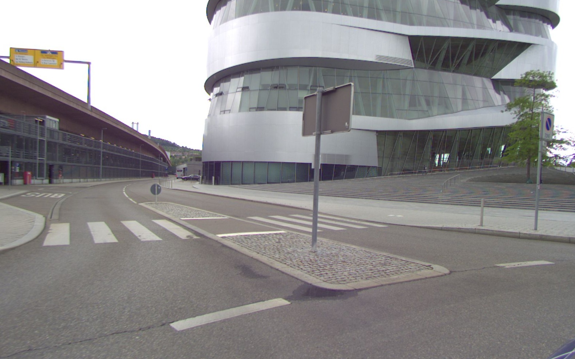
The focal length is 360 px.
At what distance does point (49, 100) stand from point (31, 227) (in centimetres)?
4498

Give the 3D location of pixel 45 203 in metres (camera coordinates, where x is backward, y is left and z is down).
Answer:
(-17.26, 12.13, 1.14)

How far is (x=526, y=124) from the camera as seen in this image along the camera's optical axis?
163 ft

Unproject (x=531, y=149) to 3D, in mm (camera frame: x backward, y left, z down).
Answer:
(-43681, -27992, -3316)

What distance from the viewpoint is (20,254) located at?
246 inches

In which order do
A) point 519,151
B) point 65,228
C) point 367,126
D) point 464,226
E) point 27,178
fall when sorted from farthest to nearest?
point 367,126 > point 519,151 > point 27,178 > point 464,226 > point 65,228

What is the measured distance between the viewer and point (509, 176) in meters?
52.5

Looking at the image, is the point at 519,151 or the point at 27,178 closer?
the point at 27,178

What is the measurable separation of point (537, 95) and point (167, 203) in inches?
1736

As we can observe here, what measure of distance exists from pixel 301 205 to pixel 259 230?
7.99m

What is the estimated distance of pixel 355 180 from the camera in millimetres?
51499

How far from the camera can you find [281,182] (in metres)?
55.5

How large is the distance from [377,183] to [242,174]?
22326 millimetres

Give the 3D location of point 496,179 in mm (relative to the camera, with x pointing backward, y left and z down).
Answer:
(-49935, -27692, -7)

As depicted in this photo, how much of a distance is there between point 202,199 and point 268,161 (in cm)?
3496

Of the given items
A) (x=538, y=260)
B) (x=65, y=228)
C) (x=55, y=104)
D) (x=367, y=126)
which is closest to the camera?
(x=538, y=260)

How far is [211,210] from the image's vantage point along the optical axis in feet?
50.7

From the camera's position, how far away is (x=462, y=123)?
6533 cm

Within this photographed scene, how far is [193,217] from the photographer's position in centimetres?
1278

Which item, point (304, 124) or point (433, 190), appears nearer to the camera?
point (304, 124)

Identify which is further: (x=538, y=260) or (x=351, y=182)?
(x=351, y=182)

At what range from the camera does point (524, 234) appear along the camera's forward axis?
11.4m

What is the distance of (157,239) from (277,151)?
48195 mm
